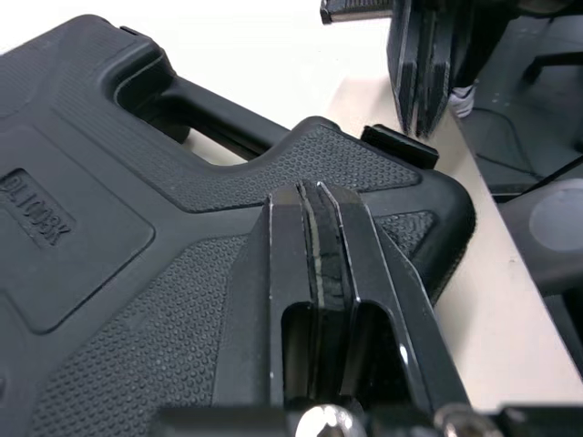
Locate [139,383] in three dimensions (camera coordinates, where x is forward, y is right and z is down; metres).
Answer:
(0.085, -0.037, 0.040)

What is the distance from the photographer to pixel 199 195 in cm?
12.1

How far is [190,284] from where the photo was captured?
100 mm

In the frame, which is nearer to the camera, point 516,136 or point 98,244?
point 98,244

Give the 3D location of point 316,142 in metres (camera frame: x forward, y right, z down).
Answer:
(0.130, 0.009, -0.027)

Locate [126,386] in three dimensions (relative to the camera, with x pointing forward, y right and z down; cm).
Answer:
(8.5, -4.0, 4.1)

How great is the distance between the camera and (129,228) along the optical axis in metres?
0.118

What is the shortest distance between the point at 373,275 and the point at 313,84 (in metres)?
0.226

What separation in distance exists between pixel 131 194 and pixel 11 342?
0.056m

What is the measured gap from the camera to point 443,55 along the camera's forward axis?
149 millimetres

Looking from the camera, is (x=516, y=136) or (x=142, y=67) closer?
(x=142, y=67)

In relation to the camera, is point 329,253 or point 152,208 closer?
point 329,253

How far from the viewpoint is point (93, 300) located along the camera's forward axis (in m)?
0.103

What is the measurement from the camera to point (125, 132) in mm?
144

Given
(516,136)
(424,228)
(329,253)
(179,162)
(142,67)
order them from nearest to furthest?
(329,253), (424,228), (179,162), (142,67), (516,136)

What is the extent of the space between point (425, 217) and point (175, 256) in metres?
0.075

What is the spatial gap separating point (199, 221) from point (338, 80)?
186 mm

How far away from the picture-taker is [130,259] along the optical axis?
0.360 feet

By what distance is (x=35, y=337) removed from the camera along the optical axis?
0.322 feet

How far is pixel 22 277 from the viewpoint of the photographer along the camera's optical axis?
0.113m

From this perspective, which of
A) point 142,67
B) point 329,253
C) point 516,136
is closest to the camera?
point 329,253

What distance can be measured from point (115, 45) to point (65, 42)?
0.034m

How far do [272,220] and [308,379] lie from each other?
0.098ft
